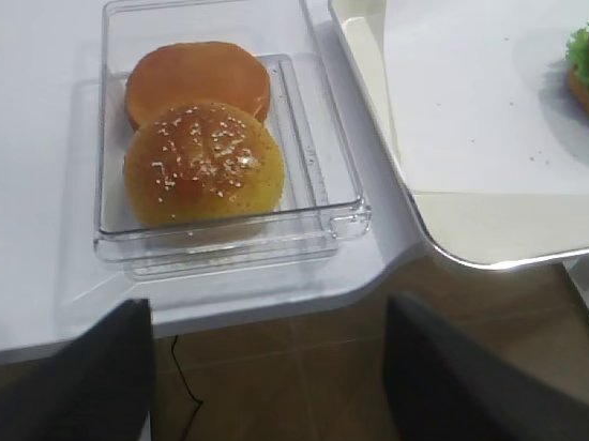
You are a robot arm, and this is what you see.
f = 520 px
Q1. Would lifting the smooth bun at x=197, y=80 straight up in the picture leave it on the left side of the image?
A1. yes

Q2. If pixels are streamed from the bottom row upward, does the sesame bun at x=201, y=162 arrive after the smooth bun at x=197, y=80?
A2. no

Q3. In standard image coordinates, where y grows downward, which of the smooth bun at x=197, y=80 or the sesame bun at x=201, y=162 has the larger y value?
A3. the sesame bun

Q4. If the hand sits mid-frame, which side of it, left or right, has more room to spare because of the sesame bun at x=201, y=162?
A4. right

